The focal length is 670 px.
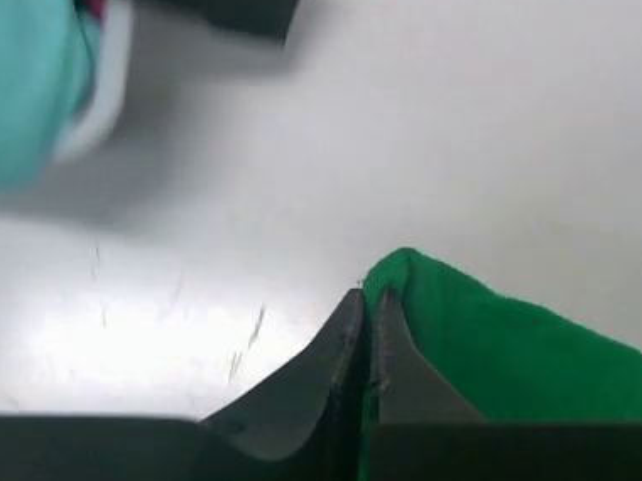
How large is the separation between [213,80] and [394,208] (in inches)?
5.74

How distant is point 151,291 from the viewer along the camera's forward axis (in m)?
0.419

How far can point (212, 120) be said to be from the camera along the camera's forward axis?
0.438 metres

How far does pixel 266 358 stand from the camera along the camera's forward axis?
0.408 m

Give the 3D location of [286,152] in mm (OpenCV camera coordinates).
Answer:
(-21, -57, 433)

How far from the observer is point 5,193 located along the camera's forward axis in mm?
433

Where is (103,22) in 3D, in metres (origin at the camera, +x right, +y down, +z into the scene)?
(-0.107, -0.108, 0.340)

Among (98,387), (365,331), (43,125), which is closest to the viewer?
(365,331)

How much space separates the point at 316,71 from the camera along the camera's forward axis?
44.3 centimetres

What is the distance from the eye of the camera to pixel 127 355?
412 mm

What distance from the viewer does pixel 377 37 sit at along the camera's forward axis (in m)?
0.447

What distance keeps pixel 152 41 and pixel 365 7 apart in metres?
0.144

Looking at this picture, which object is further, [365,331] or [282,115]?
[282,115]

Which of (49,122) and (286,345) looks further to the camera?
(286,345)

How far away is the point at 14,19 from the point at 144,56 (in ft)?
0.429

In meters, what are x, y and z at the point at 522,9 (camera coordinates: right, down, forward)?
(0.141, -0.162, 0.448)

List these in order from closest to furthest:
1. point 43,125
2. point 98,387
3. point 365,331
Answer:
point 365,331, point 43,125, point 98,387

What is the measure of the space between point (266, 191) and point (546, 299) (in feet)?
0.626

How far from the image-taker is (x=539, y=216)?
1.377ft

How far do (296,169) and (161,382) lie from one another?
0.153 m

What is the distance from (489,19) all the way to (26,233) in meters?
0.332

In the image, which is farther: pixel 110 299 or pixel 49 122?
pixel 110 299

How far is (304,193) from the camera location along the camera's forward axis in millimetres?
428
